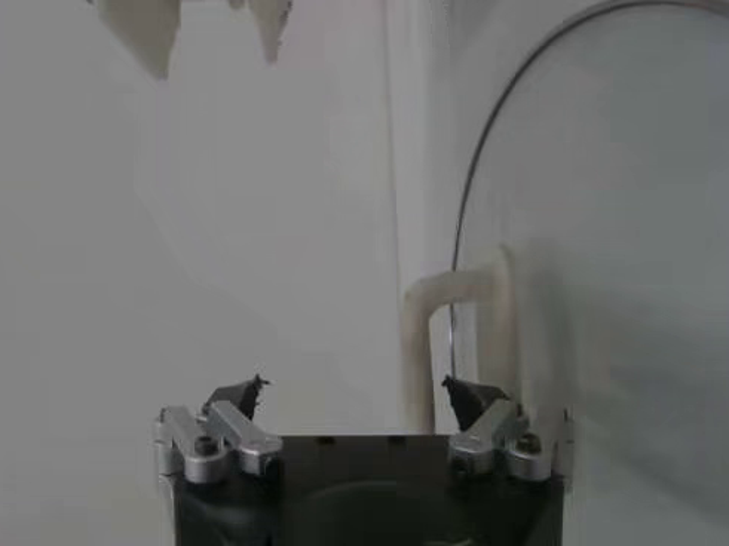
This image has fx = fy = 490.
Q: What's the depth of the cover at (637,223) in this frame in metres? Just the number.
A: 0.181
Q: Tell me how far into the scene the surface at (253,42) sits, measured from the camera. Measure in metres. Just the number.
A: 0.519
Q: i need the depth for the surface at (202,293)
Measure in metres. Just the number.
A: 0.484
